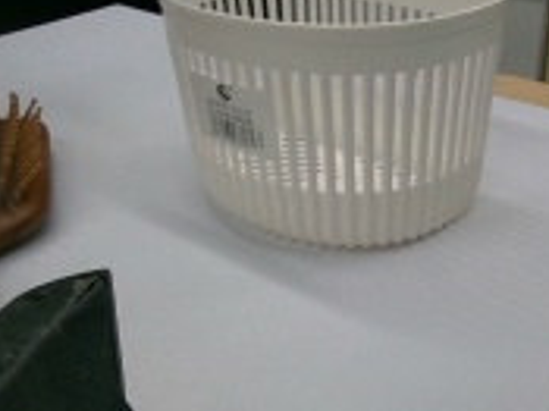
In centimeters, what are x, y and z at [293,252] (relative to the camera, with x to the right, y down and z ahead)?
(0.9, 2.1, 30.6)

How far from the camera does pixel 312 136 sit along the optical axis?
275 millimetres

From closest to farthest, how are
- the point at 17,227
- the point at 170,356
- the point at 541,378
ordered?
1. the point at 541,378
2. the point at 170,356
3. the point at 17,227

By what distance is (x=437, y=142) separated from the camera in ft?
0.922

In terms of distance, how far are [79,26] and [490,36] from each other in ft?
1.535

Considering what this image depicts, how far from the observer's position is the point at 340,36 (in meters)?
0.250

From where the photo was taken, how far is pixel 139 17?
67.1 centimetres

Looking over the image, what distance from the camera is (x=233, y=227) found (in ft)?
1.082

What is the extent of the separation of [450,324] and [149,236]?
0.487 feet

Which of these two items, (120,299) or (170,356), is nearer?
(170,356)

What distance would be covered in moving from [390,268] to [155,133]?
0.200m

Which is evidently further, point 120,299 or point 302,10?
point 302,10

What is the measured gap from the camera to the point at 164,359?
0.826 ft

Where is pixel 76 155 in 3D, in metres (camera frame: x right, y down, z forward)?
(-0.112, -0.028, 0.412)

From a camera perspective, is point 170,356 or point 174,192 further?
point 174,192

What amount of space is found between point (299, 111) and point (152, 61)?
308 millimetres

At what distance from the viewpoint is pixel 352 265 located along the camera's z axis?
11.60 inches

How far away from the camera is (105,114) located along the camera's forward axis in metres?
0.463

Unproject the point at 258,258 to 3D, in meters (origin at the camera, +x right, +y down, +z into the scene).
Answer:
(-0.006, 0.024, 0.304)

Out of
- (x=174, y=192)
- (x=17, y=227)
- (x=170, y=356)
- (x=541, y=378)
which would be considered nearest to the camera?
(x=541, y=378)

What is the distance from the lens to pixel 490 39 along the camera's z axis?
0.273m

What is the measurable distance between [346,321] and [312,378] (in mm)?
33

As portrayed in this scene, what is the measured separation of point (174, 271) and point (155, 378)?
6.6 cm
